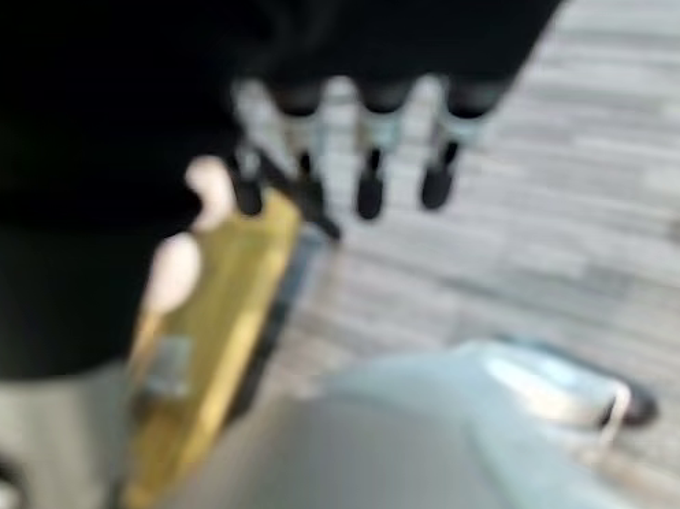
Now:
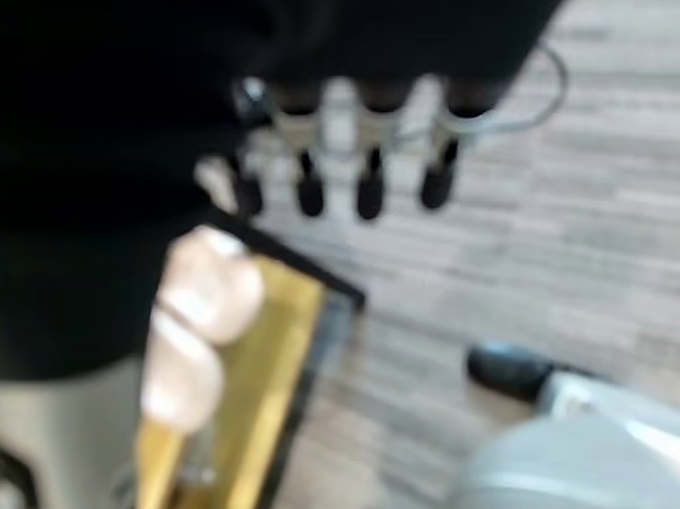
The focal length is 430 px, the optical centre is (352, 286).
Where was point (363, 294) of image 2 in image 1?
[339, 231]
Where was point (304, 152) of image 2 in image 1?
on the gripper
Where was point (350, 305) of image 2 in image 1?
[327, 241]
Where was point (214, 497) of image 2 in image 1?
[185, 408]
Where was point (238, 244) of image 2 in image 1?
hidden
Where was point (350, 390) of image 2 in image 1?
[322, 321]
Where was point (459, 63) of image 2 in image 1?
on the gripper
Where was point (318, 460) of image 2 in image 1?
[287, 384]
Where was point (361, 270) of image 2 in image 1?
[337, 209]
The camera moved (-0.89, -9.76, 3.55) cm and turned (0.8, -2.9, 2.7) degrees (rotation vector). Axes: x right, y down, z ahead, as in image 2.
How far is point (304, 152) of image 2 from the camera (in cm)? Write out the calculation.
Same point in image 1: it moves with the camera, so can't triangulate
Depth ≈ 13.5 cm
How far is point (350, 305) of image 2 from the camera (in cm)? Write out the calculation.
Same point in image 1: (327, 241)
Lens distortion: small
Corrected for the turn = (327, 241) rotated by (-0.8, 2.9, -2.7) degrees = (347, 248)
Parallax in y = 248 - 305 = -57 px
Pixels from centre = 248 - 286 = -38 px
Depth = (focal length × move down - pixels from centre × move ahead) / parallax = (430 × (-9.76) - (-38) × 3.55) / (-57) = (-4196.8 - (-134.9)) / (-57) = -4061.9 / (-57) = 71.3 cm
